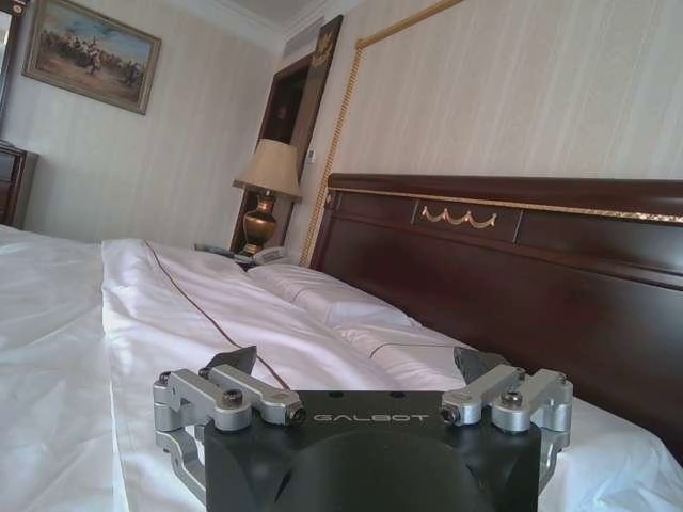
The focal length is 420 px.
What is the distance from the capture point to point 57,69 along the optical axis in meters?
2.98

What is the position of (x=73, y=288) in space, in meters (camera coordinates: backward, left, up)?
(-0.947, 0.604, -0.067)

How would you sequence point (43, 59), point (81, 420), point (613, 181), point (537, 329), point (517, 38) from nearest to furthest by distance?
1. point (81, 420)
2. point (613, 181)
3. point (537, 329)
4. point (517, 38)
5. point (43, 59)

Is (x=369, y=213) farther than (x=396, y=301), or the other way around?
(x=369, y=213)

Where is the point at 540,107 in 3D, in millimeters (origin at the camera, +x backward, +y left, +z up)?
(-1293, -634, 474)

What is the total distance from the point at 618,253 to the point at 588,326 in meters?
0.19

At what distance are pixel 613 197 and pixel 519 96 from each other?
0.54 metres

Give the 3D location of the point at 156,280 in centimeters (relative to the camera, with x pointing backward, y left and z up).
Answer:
(-99.0, 43.0, -5.0)

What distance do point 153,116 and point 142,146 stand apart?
25.5 centimetres

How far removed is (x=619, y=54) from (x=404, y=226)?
0.85m

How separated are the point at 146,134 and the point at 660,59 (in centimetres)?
332.8

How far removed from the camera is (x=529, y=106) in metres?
1.33

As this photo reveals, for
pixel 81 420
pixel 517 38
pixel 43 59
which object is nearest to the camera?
pixel 81 420

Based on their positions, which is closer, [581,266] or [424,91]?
[581,266]

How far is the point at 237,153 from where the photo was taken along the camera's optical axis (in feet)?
12.18

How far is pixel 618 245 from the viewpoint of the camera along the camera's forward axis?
3.245 feet

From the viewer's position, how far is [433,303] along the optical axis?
1.47 metres

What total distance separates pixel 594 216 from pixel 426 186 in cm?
64.4

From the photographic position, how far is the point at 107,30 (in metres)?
3.08

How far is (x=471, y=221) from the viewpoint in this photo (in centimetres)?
138.0

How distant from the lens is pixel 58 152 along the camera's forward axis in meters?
3.09

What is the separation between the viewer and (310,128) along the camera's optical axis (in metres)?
2.77

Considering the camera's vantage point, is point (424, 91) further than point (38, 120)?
No
